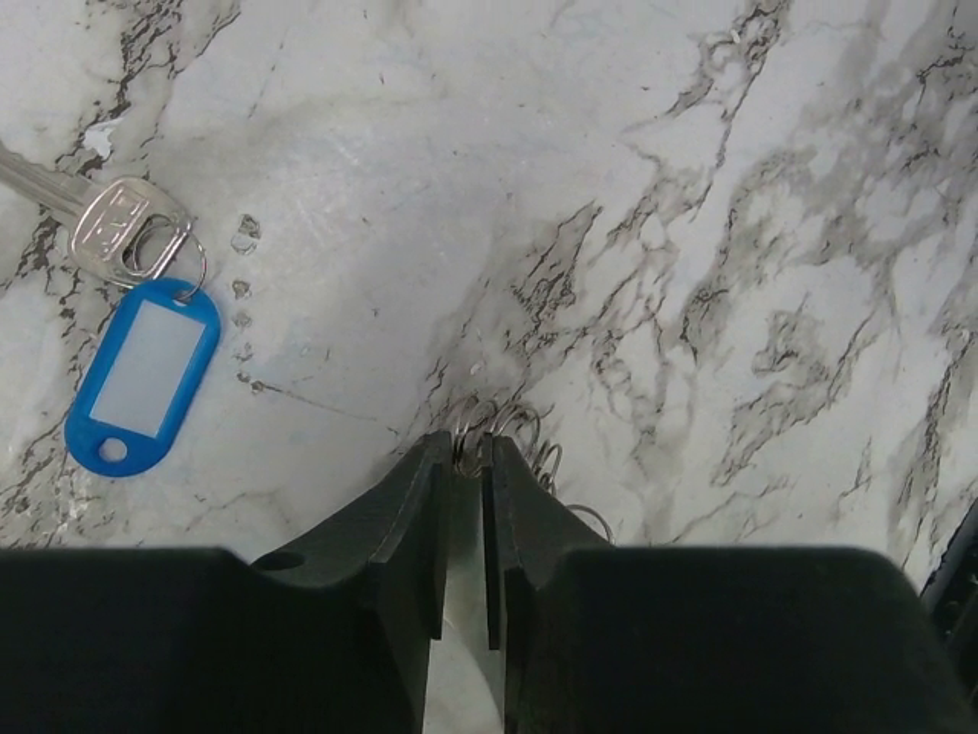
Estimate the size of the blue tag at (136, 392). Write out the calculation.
Real size: about 4.8 cm
Edges: (100, 473), (186, 283)
Size in pixels = sqrt((186 - 100)^2 + (473 - 283)^2) = 209 px
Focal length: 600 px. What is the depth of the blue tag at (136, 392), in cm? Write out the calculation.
Distance = focal length * real size / size in pixels = 600 * 4.8 / 209 = 13.8 cm
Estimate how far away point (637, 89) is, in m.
0.185
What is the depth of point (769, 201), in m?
0.204
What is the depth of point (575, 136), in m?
0.178
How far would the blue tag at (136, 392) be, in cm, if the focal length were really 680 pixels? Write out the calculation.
Distance = focal length * real size / size in pixels = 680 * 4.8 / 209 = 15.6 cm
